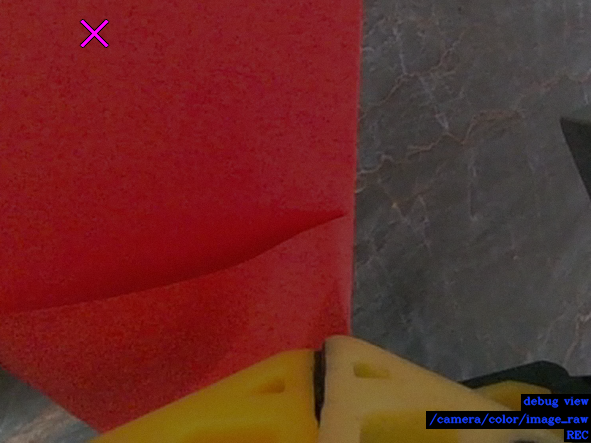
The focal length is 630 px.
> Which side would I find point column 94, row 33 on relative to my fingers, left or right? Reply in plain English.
Point column 94, row 33 is positioned to the gripper's left.
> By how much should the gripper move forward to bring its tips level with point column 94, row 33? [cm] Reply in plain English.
The gripper's remaining advance to be level with point column 94, row 33 is 3.2 cm.
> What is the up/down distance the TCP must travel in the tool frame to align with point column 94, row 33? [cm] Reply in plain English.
On the wrist cam picture, point column 94, row 33 is away from where the fingers aim, vertically, by 4.3 cm up.
